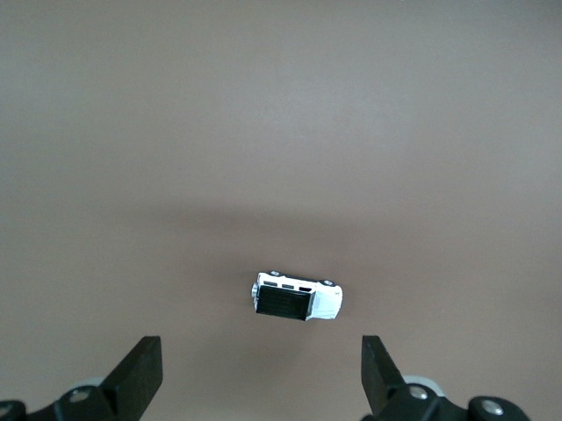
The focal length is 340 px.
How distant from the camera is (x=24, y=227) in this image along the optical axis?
50.8 centimetres

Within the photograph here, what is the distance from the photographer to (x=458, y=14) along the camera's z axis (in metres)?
0.448

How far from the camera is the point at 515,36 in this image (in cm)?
45.2

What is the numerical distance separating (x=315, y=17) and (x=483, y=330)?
1.713ft

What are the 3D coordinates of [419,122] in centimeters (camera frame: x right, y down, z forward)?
(18.9, -12.8, 47.2)

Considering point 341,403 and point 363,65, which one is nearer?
point 363,65

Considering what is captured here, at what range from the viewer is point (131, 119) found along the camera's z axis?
18.83 inches

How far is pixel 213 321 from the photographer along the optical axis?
20.80 inches

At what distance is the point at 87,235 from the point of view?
508mm

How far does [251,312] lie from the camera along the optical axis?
1.723 ft

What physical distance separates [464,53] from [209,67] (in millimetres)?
346

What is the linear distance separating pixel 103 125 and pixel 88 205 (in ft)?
0.392

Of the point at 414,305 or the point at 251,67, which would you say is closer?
the point at 251,67

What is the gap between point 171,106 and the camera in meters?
0.474

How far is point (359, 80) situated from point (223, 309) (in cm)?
38.9

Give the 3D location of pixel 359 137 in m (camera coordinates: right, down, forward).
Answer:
(0.106, -0.108, 0.477)

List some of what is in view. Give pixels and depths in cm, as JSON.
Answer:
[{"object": "jeep", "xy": [296, 299], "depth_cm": 47.0}]

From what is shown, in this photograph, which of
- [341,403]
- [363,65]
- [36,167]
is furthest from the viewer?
[341,403]
